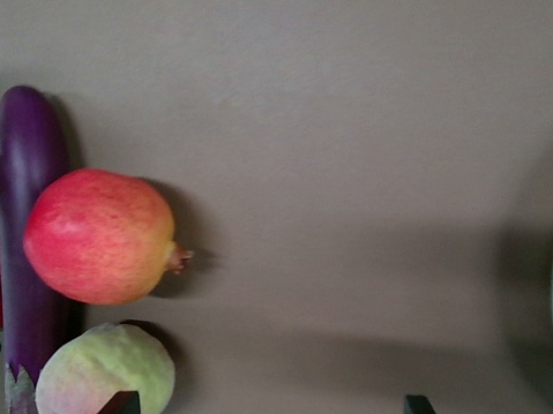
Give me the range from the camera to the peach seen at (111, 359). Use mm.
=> About 256mm.
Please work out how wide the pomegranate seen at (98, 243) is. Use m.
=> About 0.075m.
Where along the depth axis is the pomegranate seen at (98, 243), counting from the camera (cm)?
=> About 22.1cm.
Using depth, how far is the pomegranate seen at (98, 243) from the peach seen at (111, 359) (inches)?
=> About 3.0in.
